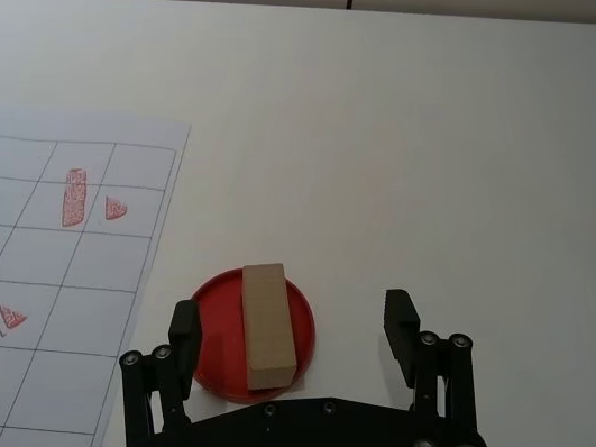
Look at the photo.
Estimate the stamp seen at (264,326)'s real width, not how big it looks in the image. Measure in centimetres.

The stamp seen at (264,326): about 2.0 cm.

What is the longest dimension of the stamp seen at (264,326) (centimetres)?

Around 5.4 cm, longest side.

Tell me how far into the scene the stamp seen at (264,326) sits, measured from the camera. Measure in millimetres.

About 188 mm.

